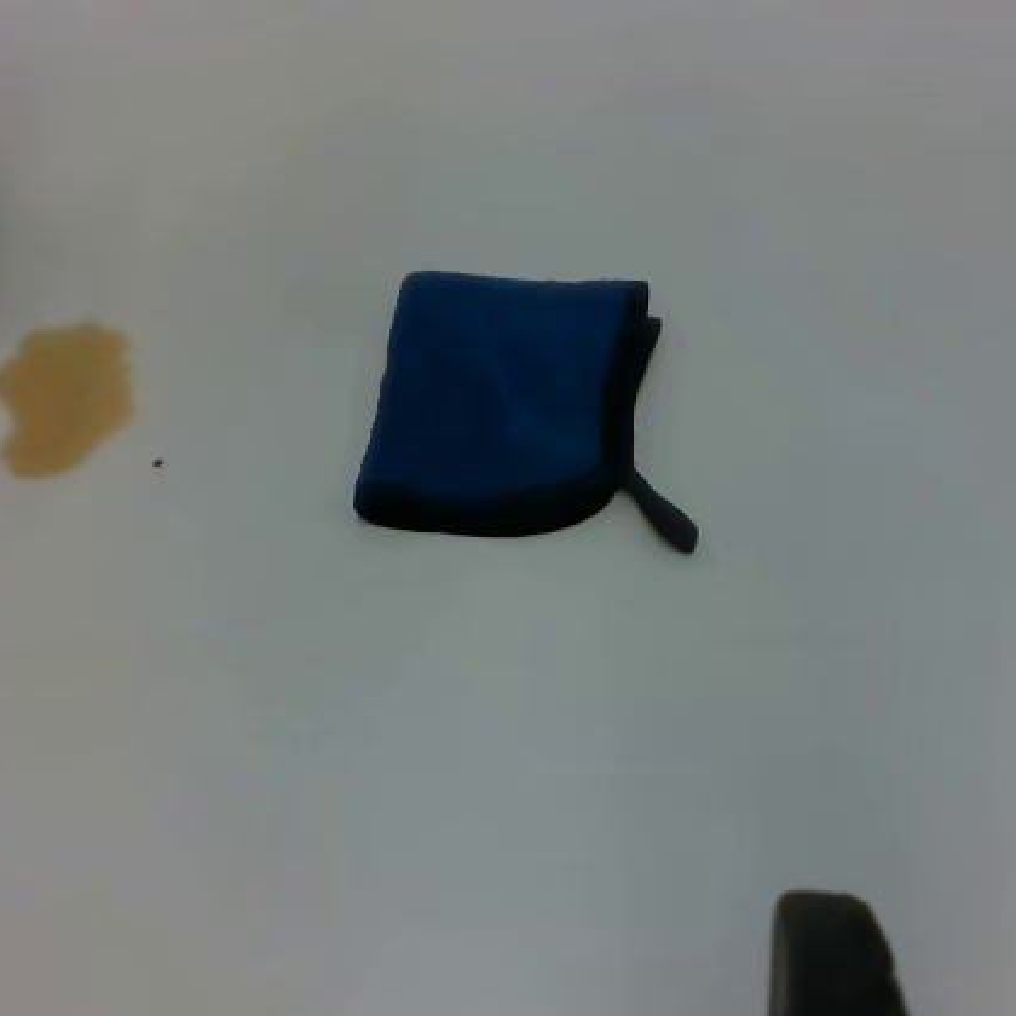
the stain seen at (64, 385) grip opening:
0.048 m
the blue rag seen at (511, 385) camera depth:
0.590 m
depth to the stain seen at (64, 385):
0.613 m
